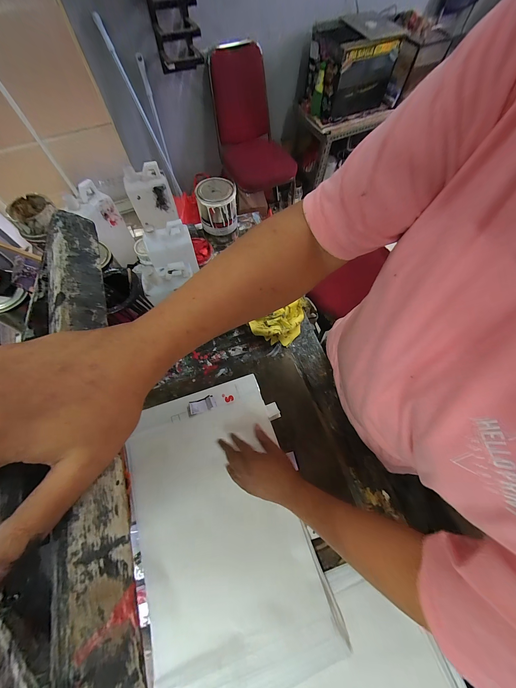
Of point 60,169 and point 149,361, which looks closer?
point 149,361

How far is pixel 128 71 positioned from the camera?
53.59 inches

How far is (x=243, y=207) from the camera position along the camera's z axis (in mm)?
1811

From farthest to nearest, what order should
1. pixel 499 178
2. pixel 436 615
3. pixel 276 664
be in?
pixel 276 664 → pixel 436 615 → pixel 499 178

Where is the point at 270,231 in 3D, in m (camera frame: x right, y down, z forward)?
(0.012, -0.113, 0.246)

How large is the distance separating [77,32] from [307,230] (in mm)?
2032

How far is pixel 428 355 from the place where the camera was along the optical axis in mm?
229

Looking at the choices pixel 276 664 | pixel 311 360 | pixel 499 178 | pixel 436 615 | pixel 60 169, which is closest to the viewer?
pixel 499 178

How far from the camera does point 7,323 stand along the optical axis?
0.567 meters

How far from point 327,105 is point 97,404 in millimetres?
2107

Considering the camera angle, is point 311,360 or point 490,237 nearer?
point 490,237

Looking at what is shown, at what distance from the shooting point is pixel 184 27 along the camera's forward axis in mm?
1293

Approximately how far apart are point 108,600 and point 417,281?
328mm

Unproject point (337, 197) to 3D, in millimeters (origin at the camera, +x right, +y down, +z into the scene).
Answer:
(77, -142, 236)

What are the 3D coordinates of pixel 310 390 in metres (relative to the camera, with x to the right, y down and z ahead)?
(0.127, 0.110, 0.588)

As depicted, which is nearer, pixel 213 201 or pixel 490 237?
pixel 490 237

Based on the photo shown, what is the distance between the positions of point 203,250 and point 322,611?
0.797 meters

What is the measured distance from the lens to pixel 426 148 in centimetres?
19.1

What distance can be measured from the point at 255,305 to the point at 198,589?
0.522 meters

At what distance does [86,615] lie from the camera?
0.136 m

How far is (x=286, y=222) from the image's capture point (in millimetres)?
253

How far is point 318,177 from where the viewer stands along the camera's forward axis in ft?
6.039

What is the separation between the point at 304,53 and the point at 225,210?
1764 mm
